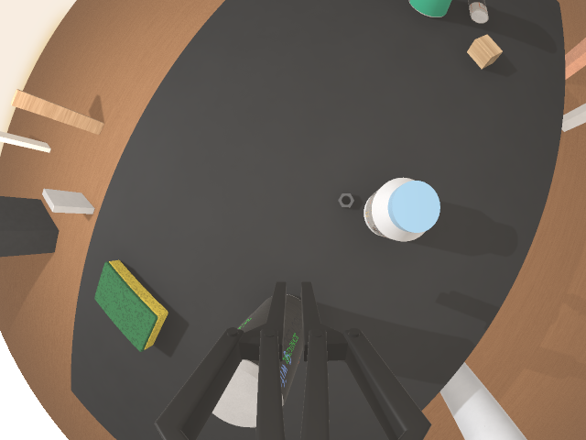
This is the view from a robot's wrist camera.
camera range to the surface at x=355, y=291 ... 23 centimetres
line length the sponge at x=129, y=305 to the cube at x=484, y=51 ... 51 centimetres
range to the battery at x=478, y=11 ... 18 centimetres
